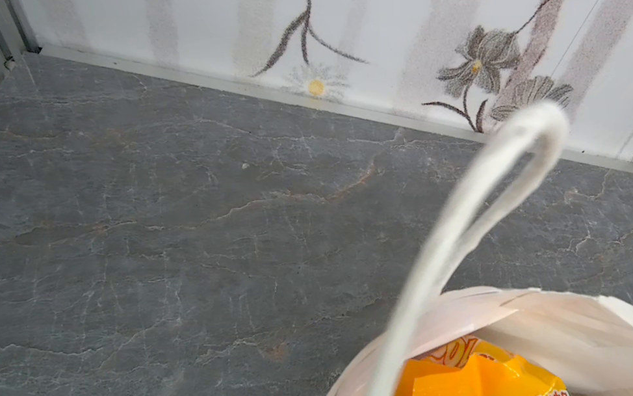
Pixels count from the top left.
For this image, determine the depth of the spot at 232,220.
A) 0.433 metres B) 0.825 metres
A
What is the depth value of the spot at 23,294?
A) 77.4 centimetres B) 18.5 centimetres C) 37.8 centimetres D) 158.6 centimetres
C
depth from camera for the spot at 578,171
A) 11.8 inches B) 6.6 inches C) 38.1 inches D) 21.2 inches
D
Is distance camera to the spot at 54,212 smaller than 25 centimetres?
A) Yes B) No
B
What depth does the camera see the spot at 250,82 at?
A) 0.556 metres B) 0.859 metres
A
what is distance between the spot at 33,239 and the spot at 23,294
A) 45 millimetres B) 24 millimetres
A
